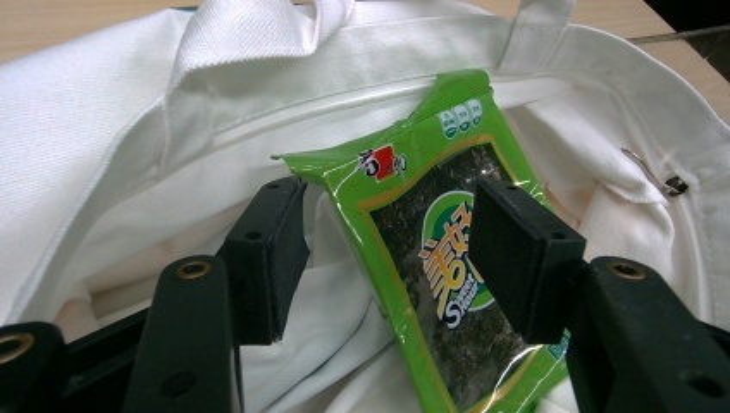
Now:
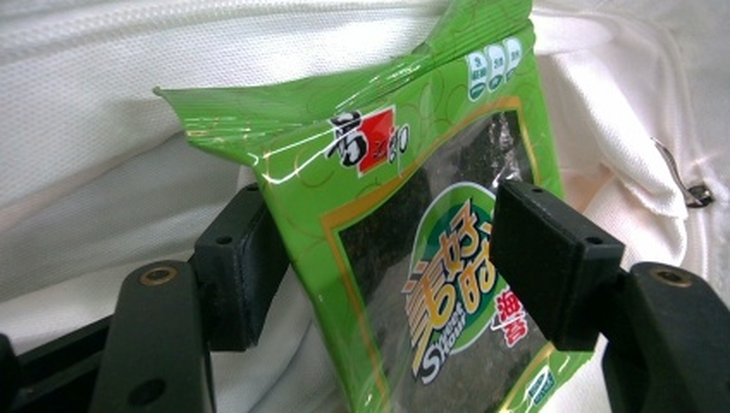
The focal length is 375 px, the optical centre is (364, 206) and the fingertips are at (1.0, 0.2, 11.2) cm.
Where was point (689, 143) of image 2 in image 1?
[653, 147]
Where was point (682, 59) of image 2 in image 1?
[622, 89]
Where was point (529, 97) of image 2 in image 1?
[499, 133]
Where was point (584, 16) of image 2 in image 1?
[538, 76]
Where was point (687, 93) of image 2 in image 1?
[637, 111]
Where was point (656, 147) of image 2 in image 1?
[623, 152]
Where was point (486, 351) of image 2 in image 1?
[502, 315]
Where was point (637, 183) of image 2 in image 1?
[615, 183]
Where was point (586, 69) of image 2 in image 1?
[554, 110]
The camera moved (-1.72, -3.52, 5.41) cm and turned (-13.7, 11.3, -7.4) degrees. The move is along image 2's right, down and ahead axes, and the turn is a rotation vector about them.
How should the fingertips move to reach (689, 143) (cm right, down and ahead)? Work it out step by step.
Match in image 1: (653, 147)
Lens distortion: small
With the camera's turn undone = (653, 147) rotated by (13.7, -11.3, 7.4) degrees = (571, 95)
Disparity in x = 571 - 689 = -118 px
Pixels from centre = 571 - 364 = 207 px
Depth = (focal length * move right - pixels from centre * move ahead) / disparity = (375 * (-1.72) - 207 * 5.41) / (-118) = (-645 - 1119.87) / (-118) = -1764.87 / (-118) = 15.0 cm
Right of the camera: about 13.2 cm
Down from the camera: about -2.5 cm
From the fingertips = (right, down, depth) - fingertips = (13.2, -2.5, 15.0) - (1.0, 0.2, 11.2) = (12.2, -2.7, 3.8) cm
If I closed now, would that point be between the fingertips? no
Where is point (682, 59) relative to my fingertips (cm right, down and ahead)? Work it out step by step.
Match in image 1: (622, 89)
Lens distortion: small
With the camera's turn undone = (622, 89) rotated by (13.7, -11.3, 7.4) degrees = (560, 32)
Disparity in x = 560 - 682 = -122 px
Pixels from centre = 560 - 364 = 196 px
Depth = (focal length * move right - pixels from centre * move ahead) / disparity = (375 * (-1.72) - 196 * 5.41) / (-122) = (-645 - 1060.36) / (-122) = -1705.36 / (-122) = 14.0 cm
Right of the camera = (x - centre x) * depth / focal length = (682 - 364) * 14.0 / 375 = 11.9 cm
Down from the camera = (y - centre y) * depth / focal length = (59 - 206) * 14.0 / 375 = -5.5 cm
From the fingertips = (right, down, depth) - fingertips = (11.9, -5.5, 14.0) - (1.0, 0.2, 11.2) = (10.9, -5.7, 2.8) cm
If I closed now, would that point be between the fingertips? no
